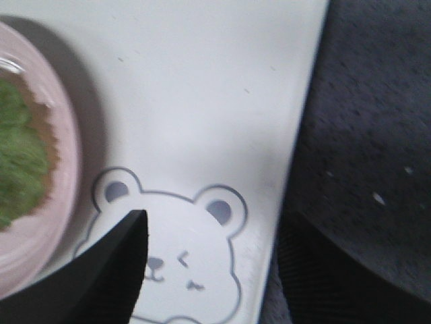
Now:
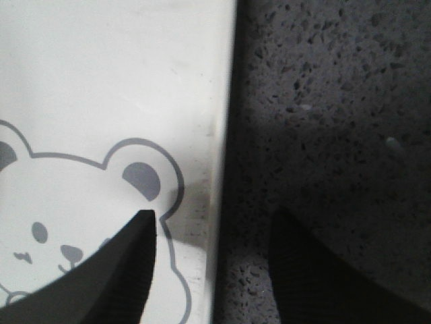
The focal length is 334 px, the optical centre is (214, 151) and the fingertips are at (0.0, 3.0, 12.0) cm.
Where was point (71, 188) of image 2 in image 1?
[167, 216]
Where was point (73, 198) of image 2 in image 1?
[166, 223]
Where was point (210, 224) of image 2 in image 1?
[262, 243]
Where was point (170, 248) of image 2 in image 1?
[231, 259]
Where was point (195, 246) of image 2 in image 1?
[251, 258]
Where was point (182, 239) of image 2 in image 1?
[242, 253]
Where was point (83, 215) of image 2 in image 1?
[172, 236]
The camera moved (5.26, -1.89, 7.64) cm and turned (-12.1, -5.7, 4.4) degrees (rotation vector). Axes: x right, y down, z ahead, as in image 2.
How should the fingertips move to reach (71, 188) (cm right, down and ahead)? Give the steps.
Match in image 1: (167, 216)
Lens distortion: small
Corrected for the turn = (167, 216) rotated by (12.1, 5.7, -4.4) degrees = (203, 146)
Disparity in x = 203 − 71 = 132 px
Pixels from centre = 203 − 214 = -11 px
Depth = (focal length × move right − pixels from centre × move ahead) ÷ disparity = (334 × 5.26 − (-11) × 7.64) ÷ 132 = (1756.84 − (-84.04)) ÷ 132 = 1840.88 ÷ 132 = 13.9 cm
Right of the camera = (x − centre x) × depth ÷ focal length = (71 − 214) × 13.9 ÷ 334 = -6.0 cm
Down from the camera = (y − centre y) × depth ÷ focal length = (188 − 151) × 13.9 ÷ 334 = 1.5 cm
From the fingertips = (right, down, depth) − fingertips = (-6.0, 1.5, 13.9) − (0.0, 3.0, 12.0) = (-6.0, -1.5, 1.9) cm
Would closing now pinch that exact spot? no
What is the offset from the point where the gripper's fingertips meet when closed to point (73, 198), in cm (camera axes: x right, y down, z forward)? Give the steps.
Match in image 1: (166, 223)
Lens distortion: small
Corrected for the turn = (166, 223) rotated by (12.1, 5.7, -4.4) degrees = (203, 153)
Disparity in x = 203 − 73 = 130 px
Pixels from centre = 203 − 214 = -11 px
Depth = (focal length × move right − pixels from centre × move ahead) ÷ disparity = (334 × 5.26 − (-11) × 7.64) ÷ 130 = (1756.84 − (-84.04)) ÷ 130 = 1840.88 ÷ 130 = 14.2 cm
Right of the camera = (x − centre x) × depth ÷ focal length = (73 − 214) × 14.2 ÷ 334 = -6.0 cm
Down from the camera = (y − centre y) × depth ÷ focal length = (198 − 151) × 14.2 ÷ 334 = 2.0 cm
From the fingertips = (right, down, depth) − fingertips = (-6.0, 2.0, 14.2) − (0.0, 3.0, 12.0) = (-6.0, -1.0, 2.2) cm
Would closing now pinch that exact spot? no
